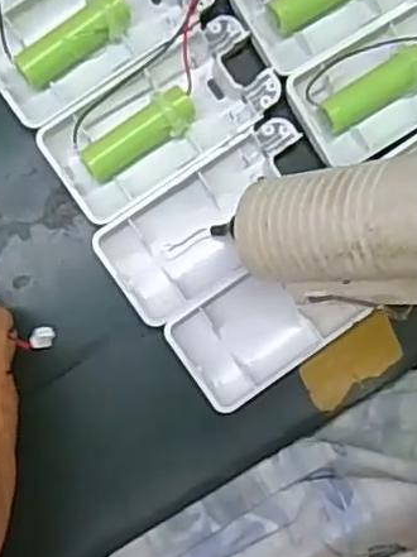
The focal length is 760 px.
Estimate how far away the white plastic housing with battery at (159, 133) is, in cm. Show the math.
Opposite edges: (71, 196), (270, 68)
Actual size ~ 9.7 cm
Size in the image = sqrt((270 - 71)**2 + (196 - 68)**2) = 237 px
Depth = focal length * actual size / size in the image = 760 * 9.7 / 237 = 31.1 cm
